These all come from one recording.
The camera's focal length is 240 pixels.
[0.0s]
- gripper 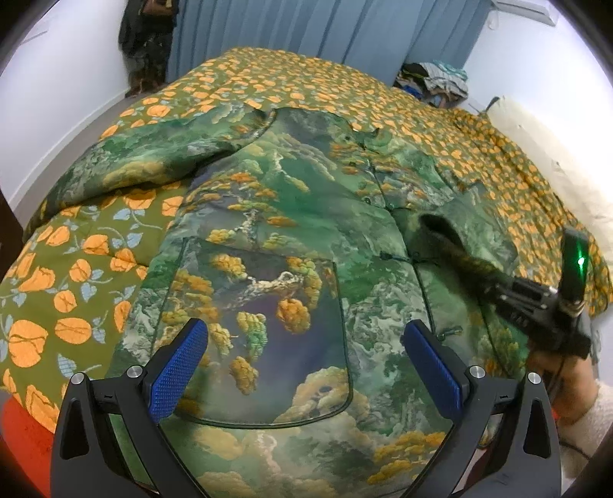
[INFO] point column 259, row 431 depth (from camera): 11.5 cm
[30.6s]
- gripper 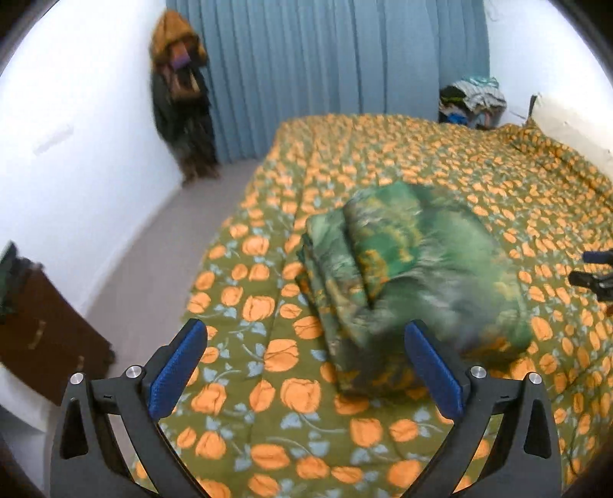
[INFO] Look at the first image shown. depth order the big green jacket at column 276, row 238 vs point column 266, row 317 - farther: the big green jacket at column 276, row 238
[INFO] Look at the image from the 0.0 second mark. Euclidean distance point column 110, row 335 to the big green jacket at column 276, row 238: 18.5 cm
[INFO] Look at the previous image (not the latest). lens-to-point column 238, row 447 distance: 10.4 cm
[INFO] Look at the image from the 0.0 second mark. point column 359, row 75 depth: 114.6 cm
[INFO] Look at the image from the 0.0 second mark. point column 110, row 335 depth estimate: 14.6 cm
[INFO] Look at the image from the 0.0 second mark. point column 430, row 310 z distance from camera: 20.9 cm
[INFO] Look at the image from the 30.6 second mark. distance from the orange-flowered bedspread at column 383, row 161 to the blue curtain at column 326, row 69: 146.3 cm
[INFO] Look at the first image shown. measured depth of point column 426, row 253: 25.2 cm
